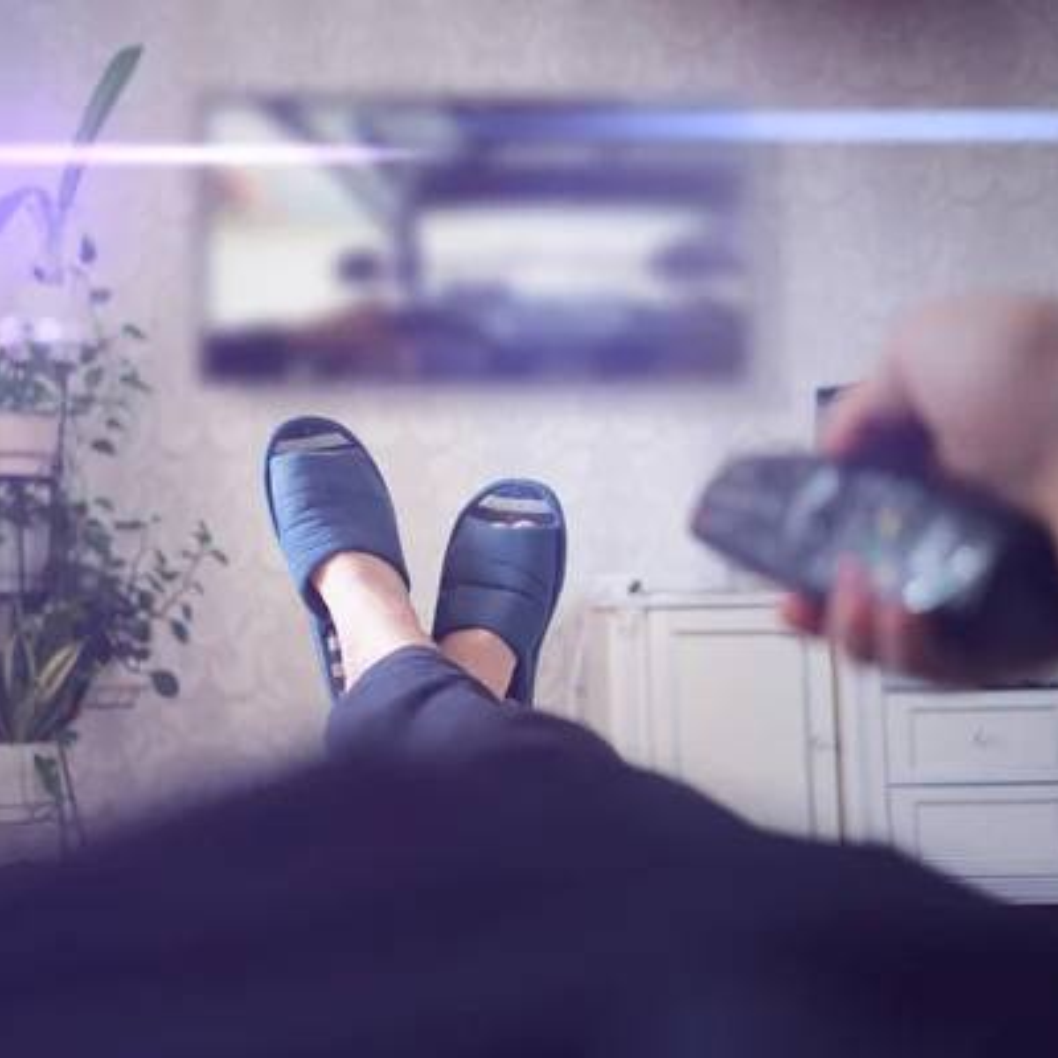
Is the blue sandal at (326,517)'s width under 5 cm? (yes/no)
no
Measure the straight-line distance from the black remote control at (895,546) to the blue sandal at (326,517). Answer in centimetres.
73.1 cm
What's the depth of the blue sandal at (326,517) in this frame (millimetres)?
1307 mm
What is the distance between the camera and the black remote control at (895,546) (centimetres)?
62.0 cm
